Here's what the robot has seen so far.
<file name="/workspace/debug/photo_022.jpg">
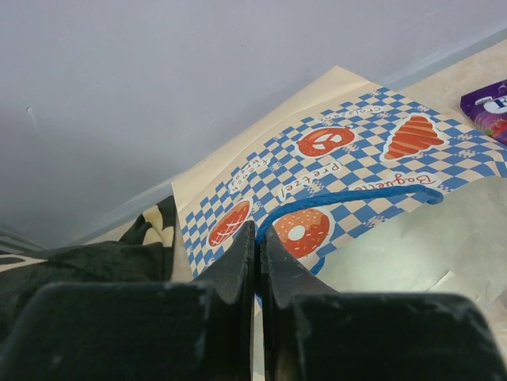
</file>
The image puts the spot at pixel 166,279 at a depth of 49.1 centimetres.
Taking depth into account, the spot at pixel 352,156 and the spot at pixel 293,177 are 5.2 centimetres apart.
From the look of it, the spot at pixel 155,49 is 40.1 centimetres from the camera.
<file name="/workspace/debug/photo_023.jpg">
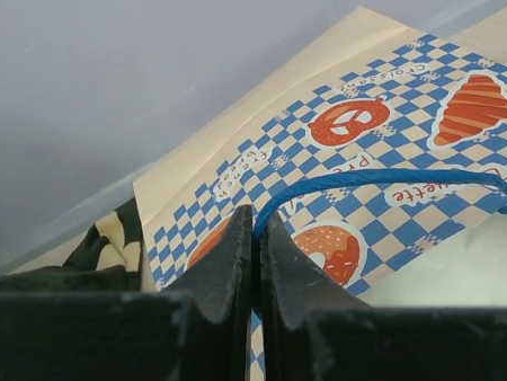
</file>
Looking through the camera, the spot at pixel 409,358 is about 3.2 centimetres away.
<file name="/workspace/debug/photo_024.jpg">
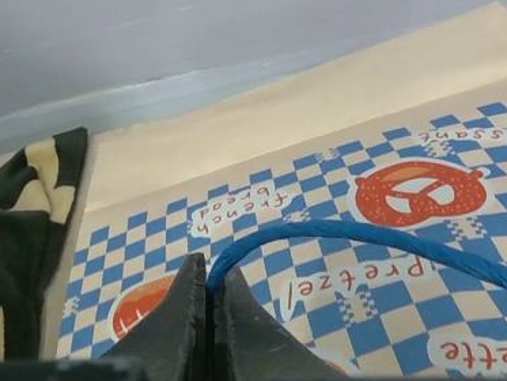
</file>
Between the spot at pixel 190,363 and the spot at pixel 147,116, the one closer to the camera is the spot at pixel 190,363.
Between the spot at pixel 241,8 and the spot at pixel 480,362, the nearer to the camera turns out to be the spot at pixel 480,362.
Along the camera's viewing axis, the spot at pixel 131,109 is 53.5 centimetres out.
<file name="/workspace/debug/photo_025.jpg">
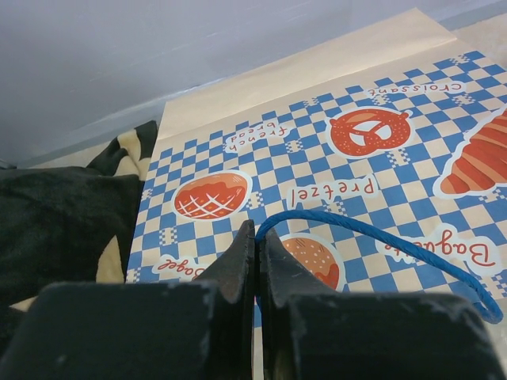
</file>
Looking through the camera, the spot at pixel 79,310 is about 3.3 centimetres away.
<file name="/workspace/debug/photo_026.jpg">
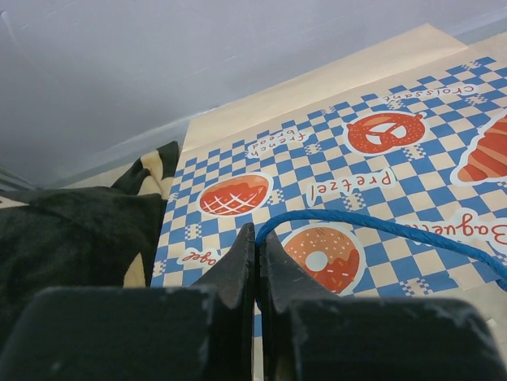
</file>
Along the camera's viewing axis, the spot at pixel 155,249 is 42.8 centimetres out.
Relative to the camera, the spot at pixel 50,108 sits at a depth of 46.0 centimetres.
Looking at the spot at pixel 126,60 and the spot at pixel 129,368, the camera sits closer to the spot at pixel 129,368.
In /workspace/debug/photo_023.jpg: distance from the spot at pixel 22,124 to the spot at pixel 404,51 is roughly 40.3 centimetres
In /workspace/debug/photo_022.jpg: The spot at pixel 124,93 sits 43.8 centimetres from the camera.
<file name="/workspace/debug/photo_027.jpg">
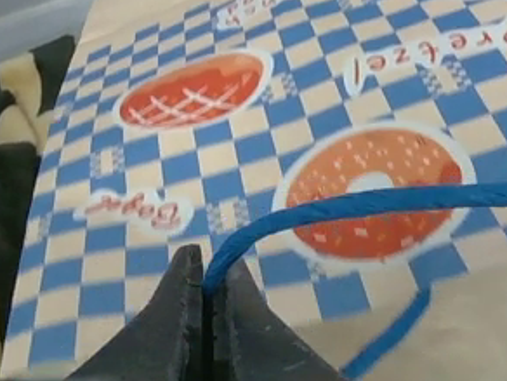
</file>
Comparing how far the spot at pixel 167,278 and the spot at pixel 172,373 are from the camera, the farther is the spot at pixel 167,278.
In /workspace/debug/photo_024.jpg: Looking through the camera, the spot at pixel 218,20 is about 46.8 centimetres away.
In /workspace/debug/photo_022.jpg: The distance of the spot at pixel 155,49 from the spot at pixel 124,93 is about 8.1 centimetres.
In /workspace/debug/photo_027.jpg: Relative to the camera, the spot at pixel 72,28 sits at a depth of 53.1 centimetres.
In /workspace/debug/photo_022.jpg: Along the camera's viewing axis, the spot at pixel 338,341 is 3.0 centimetres out.
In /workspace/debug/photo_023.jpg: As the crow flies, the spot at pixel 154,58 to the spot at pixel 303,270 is 42.4 centimetres.
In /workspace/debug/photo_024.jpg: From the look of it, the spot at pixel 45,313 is 45.2 centimetres from the camera.
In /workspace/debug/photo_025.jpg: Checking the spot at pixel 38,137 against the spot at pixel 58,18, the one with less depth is the spot at pixel 58,18.
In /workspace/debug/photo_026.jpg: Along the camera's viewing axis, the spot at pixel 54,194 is 39.8 centimetres out.
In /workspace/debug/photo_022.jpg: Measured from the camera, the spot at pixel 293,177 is 26.3 centimetres away.
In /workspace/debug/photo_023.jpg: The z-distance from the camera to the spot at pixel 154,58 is 46.8 centimetres.
